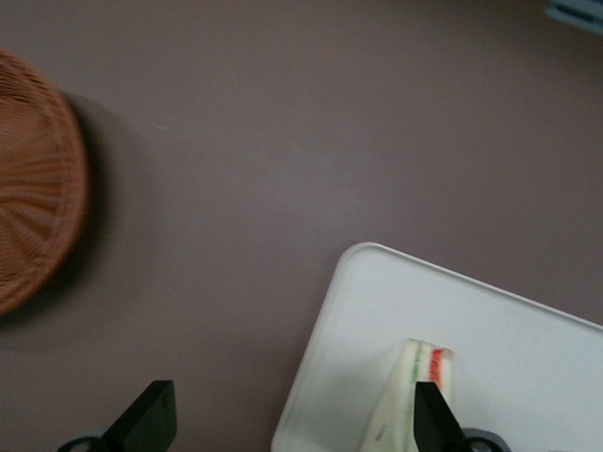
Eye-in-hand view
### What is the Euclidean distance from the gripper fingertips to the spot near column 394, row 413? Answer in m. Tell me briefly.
Looks like 0.237 m.

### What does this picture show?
It shows a plain brownish-grey surface with part of a round wicker item on the left, a pale tray with a whitish striped object on it at the lower right, and two dark gripper fingers at the bottom edge.

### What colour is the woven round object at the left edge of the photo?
It is reddish-brown.

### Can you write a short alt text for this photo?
Wrist-camera view of a woven basket and a white tray holding a striped item on a plain surface.

